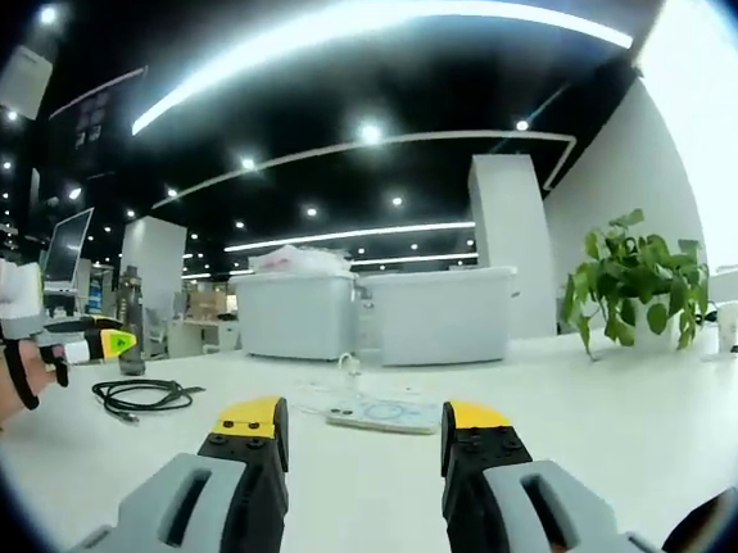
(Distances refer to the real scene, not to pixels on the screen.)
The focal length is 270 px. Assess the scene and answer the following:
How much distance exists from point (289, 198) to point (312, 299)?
4.07 m

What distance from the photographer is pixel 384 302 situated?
2.302 feet

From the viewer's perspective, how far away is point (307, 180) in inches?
154.41

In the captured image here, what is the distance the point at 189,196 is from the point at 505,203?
4.93 metres

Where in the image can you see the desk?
[589, 412]

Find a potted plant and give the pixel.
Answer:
(634, 290)

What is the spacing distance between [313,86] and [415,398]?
9.094ft

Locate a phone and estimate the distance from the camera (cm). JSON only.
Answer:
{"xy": [384, 413], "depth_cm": 32.2}

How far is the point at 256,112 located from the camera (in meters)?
2.40

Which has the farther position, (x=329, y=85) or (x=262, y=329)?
(x=329, y=85)

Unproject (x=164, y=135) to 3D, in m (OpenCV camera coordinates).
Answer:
(-2.602, -1.772, 2.356)

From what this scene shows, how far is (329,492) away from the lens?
0.17 m

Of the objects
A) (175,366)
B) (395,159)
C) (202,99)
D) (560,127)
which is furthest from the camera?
(395,159)

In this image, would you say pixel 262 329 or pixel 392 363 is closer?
pixel 392 363

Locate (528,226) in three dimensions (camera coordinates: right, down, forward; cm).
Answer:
(174.1, -54.3, 257.0)

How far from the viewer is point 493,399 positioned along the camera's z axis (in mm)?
362

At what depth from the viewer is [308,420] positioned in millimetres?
331

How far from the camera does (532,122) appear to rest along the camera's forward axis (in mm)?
2346

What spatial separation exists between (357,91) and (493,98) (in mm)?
1417

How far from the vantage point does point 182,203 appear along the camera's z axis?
4.09 meters
